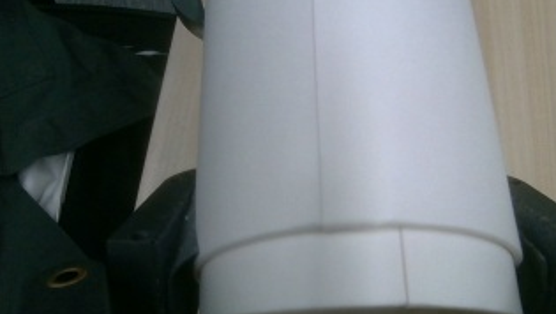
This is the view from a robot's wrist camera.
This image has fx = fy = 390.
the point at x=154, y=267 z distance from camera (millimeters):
66
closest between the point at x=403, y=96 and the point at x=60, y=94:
point at x=403, y=96
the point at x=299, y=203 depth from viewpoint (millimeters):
62
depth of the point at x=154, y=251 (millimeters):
65
